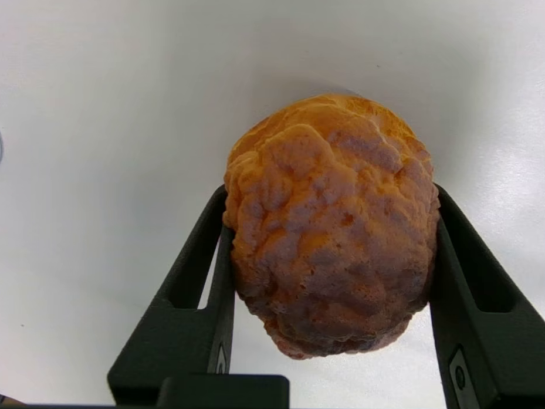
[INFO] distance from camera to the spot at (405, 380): 18.1 centimetres
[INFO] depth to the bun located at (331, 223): 9.0 centimetres
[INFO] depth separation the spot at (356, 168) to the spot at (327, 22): 2.3 centimetres
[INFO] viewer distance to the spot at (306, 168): 9.2 centimetres
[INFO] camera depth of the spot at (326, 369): 18.4 centimetres
